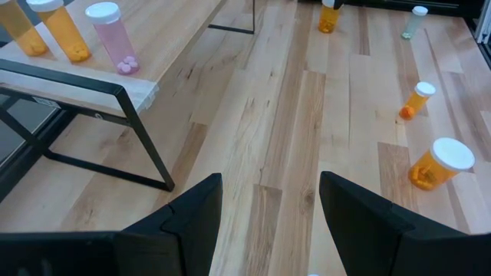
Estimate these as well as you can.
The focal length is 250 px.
The pink bottle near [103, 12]: how far above or below the gripper axis, as the wrist camera sees it? Answer in a sentence. Relative to where the jaws point in the wrist view, the pink bottle is 86 mm up.
Question for the scene: gripper goes 300 mm ahead in its facing direction — is the white cap near [453, 154] still beyond it? Write 1 for yes and 0 for no. 0
How much left-right adjustment before the fingers are lined up with the white cap near [453, 154]? Answer in a sentence. The sideways correction needed to align the end effector with the white cap near [453, 154] is 236 mm right.
What's the forward offset of the pink bottle from the fingertips along the tool axis? Answer in a sentence. The approach depth from the fingertips to the pink bottle is about 134 mm.
